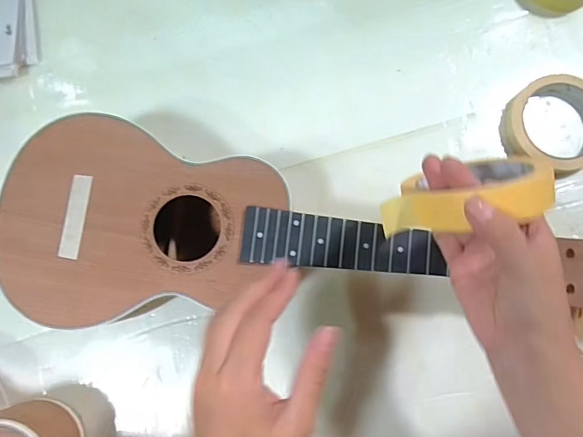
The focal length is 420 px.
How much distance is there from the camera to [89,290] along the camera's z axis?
349 millimetres

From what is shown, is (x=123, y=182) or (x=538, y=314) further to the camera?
(x=123, y=182)

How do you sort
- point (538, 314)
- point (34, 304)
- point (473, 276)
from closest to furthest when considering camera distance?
point (538, 314), point (473, 276), point (34, 304)

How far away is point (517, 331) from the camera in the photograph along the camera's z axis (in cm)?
24.5

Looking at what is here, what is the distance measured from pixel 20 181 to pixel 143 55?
0.18 metres

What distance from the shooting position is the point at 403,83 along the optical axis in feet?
1.43

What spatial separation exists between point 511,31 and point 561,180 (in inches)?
6.59

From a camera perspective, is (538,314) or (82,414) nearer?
(538,314)

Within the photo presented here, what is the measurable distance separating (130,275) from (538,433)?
313 millimetres

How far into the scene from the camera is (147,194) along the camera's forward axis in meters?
0.36

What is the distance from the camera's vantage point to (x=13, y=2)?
463mm

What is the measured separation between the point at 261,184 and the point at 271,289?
11.8cm

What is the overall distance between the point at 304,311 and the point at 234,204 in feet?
0.41

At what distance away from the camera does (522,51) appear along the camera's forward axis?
1.416ft

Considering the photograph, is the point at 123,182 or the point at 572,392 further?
the point at 123,182

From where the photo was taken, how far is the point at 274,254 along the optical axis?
347 mm

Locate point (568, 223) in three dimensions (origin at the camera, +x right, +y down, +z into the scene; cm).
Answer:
(27.9, 0.5, 40.4)

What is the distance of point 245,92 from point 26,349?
0.33 m

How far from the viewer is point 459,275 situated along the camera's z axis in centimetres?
28.6

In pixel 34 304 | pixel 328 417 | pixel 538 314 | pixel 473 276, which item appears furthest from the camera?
pixel 328 417

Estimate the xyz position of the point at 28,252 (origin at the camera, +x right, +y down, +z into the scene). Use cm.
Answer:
(-20.5, 2.6, 35.0)

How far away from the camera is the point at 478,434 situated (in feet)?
1.22

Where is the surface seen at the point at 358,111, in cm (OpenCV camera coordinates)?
(7.1, -11.2, 43.7)
